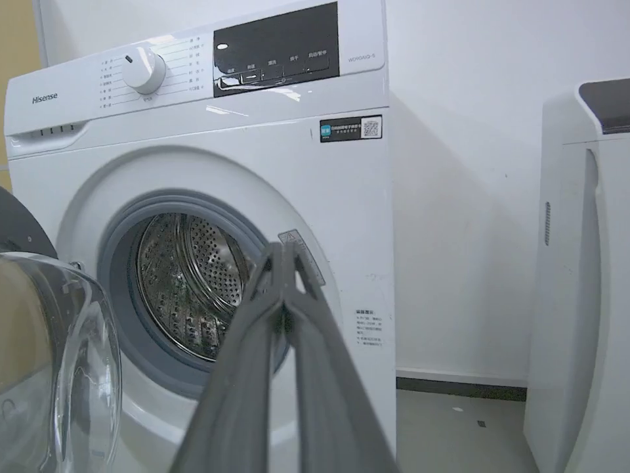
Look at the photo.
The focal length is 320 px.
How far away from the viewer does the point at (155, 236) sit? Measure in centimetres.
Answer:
54.2 cm
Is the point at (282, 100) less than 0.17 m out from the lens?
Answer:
no
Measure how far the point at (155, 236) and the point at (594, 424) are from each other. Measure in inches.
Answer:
30.5 in
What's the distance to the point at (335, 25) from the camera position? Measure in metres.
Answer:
0.339 m
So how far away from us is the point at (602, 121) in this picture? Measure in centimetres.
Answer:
44.6 cm
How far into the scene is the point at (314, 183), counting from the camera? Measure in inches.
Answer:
14.7 in
